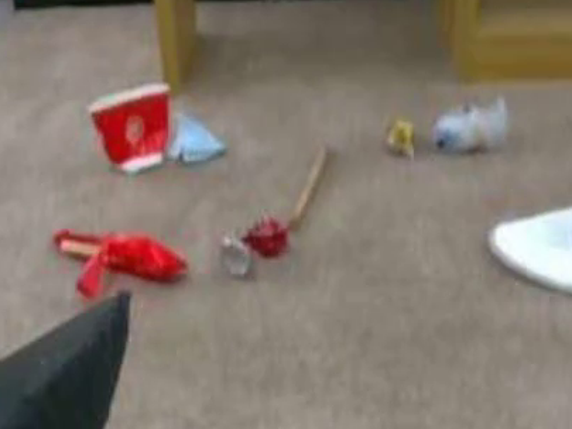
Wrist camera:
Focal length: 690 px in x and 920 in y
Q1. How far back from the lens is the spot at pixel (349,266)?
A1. Somewhere near 106.0 cm.

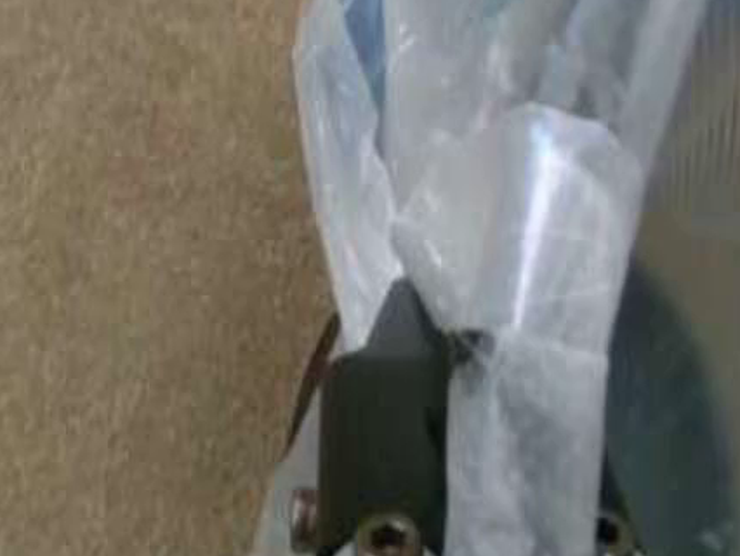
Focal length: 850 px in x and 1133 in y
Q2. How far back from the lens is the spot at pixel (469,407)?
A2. Somewhere near 10.8 cm.

